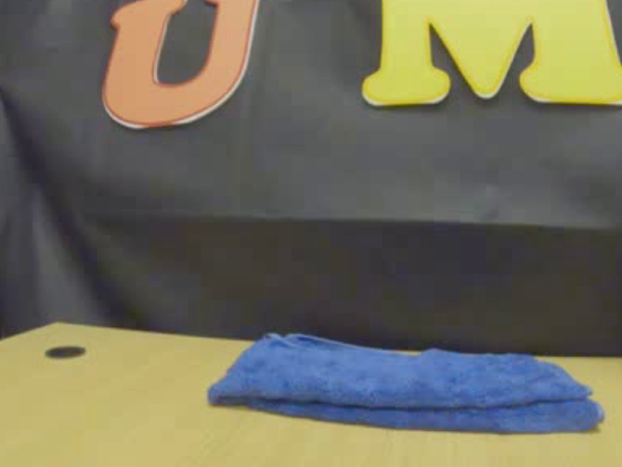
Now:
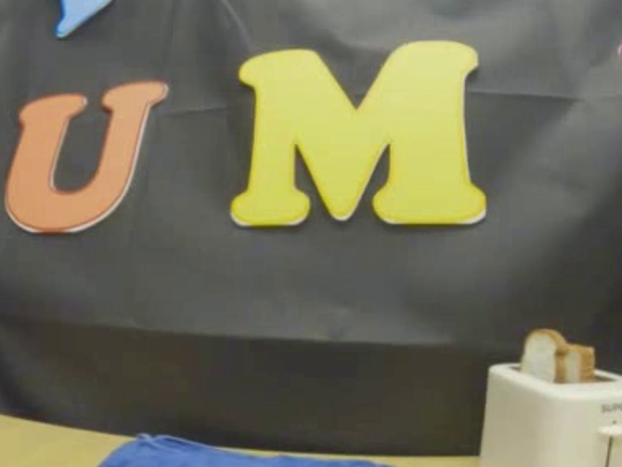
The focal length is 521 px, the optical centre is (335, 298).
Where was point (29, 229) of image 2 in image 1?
[133, 125]
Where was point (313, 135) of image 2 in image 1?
[448, 15]
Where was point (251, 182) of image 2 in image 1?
[384, 61]
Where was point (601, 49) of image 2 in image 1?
out of view
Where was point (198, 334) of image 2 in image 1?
[334, 225]
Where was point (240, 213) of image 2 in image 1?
[373, 92]
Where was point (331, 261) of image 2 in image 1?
[476, 142]
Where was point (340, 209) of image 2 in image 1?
[485, 87]
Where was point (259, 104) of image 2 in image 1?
out of view
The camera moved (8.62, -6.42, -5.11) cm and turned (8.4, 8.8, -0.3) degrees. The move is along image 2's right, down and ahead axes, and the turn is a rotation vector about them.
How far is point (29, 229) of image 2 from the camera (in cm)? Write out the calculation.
In image 1: (133, 125)
Lens distortion: too large to triangulate
Depth by eye: about 74.4 cm
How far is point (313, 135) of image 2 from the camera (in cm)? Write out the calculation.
In image 1: (448, 15)
Lens distortion: too large to triangulate
Depth by eye: about 69.2 cm
